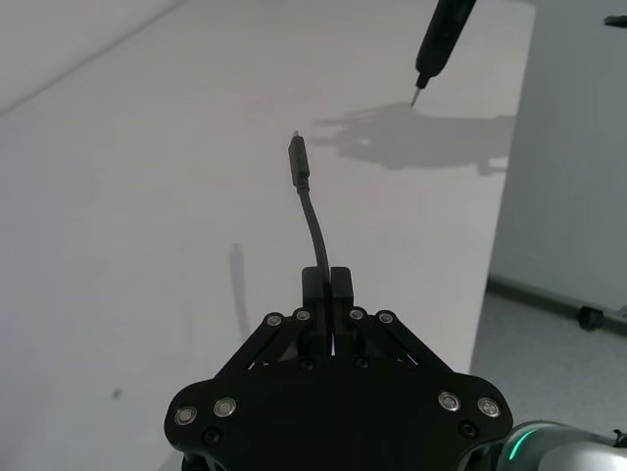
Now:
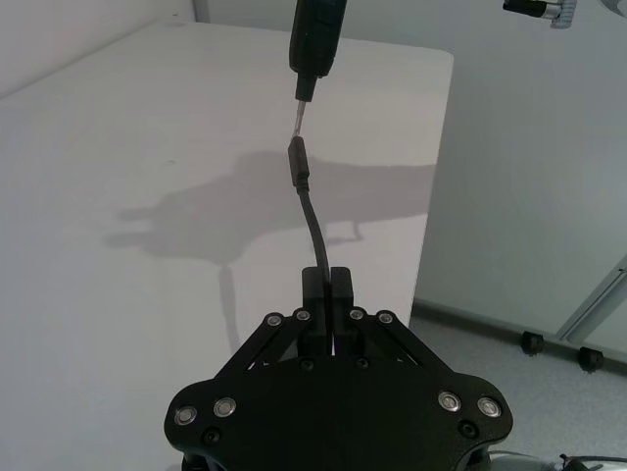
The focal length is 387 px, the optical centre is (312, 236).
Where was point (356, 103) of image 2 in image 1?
hidden
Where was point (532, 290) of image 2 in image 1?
[597, 264]
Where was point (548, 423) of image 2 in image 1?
[601, 399]
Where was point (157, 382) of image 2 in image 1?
[254, 318]
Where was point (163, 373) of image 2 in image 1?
[259, 310]
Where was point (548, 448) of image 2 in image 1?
[599, 423]
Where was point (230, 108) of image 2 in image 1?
[303, 66]
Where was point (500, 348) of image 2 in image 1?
[554, 321]
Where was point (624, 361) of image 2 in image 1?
out of view
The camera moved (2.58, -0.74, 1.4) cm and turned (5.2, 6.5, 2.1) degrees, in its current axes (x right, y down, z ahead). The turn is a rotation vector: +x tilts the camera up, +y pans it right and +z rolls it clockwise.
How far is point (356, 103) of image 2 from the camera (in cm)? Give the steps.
Match in image 1: hidden, so can't triangulate
Depth ≈ 45.0 cm
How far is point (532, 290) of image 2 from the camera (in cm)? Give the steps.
Match in image 1: (597, 264)
Lens distortion: small
Corrected for the turn = (597, 264) rotated by (-5.2, -6.5, -2.1) degrees = (538, 287)
Shift in x = 538 − 532 = 6 px, too small to triangulate
Depth ≈ 101.3 cm
